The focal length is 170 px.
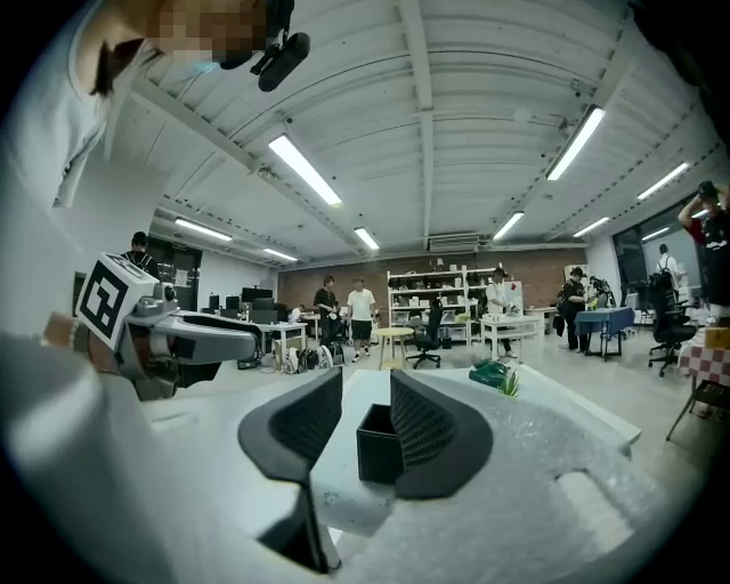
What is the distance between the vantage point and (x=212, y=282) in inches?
158.75

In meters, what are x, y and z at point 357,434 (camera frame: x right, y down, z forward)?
(-0.012, 0.227, 0.216)

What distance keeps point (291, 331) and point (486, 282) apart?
450.2 cm

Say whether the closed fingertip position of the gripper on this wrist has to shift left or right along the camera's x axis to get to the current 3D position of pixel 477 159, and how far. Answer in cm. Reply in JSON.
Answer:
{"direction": "right", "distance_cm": 145.6}

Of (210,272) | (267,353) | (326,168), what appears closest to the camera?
(326,168)

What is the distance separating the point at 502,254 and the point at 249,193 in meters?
5.648

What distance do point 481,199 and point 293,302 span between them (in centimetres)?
572.5

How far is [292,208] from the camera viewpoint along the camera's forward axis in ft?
9.356

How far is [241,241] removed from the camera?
4090mm

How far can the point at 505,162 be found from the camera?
1611 millimetres

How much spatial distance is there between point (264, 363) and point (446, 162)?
4336 mm

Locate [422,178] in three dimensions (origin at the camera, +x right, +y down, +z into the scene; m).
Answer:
(0.830, -1.559, 2.189)

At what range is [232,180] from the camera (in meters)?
1.892

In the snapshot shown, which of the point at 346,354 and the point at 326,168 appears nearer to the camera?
the point at 326,168

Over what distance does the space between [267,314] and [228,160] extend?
2338 mm

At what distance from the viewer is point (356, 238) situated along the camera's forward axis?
444.8 centimetres

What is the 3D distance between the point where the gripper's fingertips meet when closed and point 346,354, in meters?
3.693

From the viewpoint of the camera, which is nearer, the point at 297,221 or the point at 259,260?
the point at 297,221

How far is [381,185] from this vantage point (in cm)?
237.5

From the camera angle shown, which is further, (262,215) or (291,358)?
(262,215)

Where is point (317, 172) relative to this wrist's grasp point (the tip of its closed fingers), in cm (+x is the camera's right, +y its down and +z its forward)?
(-49.8, -125.7, 149.5)

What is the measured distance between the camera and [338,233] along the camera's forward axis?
3.809 meters

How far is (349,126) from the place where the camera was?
4.535 ft

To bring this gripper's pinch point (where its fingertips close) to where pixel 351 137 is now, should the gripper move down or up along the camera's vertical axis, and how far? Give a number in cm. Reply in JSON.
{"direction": "up", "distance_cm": 166.7}

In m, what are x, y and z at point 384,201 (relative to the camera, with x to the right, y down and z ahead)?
(0.341, -1.470, 2.794)

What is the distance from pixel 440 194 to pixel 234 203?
3573mm

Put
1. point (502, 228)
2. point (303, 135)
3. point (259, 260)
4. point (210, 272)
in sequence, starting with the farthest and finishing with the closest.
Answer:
point (259, 260), point (210, 272), point (502, 228), point (303, 135)
